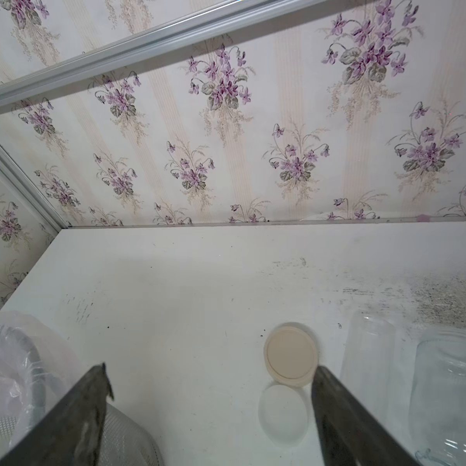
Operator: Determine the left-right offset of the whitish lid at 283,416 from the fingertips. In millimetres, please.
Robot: From here, 103 mm right.
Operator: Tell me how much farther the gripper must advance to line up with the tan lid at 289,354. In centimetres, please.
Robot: Approx. 22.3 cm.
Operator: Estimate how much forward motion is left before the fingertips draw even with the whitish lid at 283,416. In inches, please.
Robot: Approx. 6.1 in.
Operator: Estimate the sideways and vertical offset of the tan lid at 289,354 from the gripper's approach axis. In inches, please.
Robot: Move 4.9 in right and 10.0 in down.
